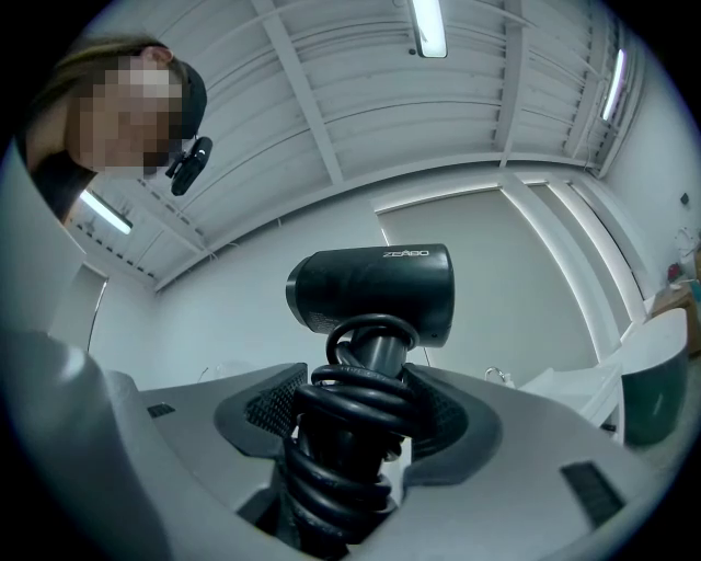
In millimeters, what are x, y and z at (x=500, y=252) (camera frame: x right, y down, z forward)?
(1299, -240, 1157)

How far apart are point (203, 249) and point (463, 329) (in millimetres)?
2798

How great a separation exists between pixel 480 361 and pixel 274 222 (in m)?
2.276

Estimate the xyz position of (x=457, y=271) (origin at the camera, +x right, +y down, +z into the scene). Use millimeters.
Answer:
(847, -70, 1199)

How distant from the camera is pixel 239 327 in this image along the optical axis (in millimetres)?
1243

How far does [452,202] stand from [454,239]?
1.672 feet

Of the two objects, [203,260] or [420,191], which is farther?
[203,260]

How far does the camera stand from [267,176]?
52.80 inches

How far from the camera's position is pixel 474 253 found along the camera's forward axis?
121.9cm

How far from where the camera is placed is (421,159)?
4.369 ft

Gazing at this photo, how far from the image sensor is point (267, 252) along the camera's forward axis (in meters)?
1.526

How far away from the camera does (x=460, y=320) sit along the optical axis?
1.044 m

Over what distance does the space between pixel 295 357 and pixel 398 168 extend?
1.799 m

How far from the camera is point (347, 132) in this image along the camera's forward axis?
1164 mm

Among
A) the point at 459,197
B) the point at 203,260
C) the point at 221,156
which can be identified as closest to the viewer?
the point at 221,156

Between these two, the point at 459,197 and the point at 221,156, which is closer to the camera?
the point at 221,156

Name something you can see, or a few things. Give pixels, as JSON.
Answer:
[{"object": "thick black cord", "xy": [345, 439]}]

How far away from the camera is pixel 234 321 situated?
1.283 meters
